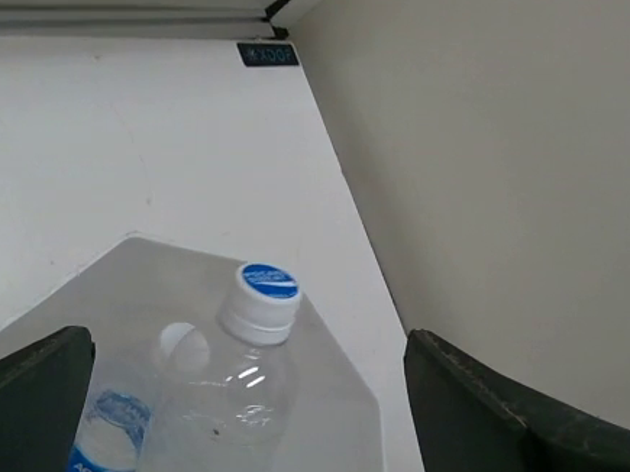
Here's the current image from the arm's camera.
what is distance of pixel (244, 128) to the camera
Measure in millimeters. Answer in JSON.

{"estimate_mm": 693}

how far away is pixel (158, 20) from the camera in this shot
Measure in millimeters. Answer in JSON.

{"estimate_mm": 654}

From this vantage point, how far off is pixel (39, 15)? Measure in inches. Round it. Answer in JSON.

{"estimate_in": 21}

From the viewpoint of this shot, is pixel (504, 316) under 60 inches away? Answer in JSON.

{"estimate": true}

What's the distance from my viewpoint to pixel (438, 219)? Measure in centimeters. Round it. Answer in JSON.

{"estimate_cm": 81}

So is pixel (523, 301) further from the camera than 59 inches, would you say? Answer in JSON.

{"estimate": false}

